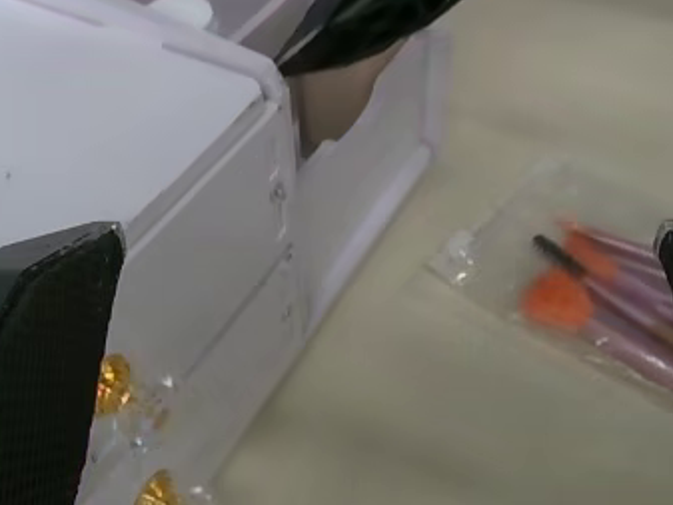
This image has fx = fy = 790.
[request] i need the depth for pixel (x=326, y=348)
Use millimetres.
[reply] 282 mm
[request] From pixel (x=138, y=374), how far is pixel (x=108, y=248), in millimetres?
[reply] 86 mm
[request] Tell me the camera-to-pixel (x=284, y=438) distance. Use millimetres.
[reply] 257 mm
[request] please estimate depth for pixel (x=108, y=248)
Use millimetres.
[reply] 95 mm
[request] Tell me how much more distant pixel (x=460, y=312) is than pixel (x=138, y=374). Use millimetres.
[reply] 116 mm
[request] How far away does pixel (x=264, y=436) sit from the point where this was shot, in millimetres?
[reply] 258 mm
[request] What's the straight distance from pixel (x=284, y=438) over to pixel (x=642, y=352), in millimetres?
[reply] 125 mm
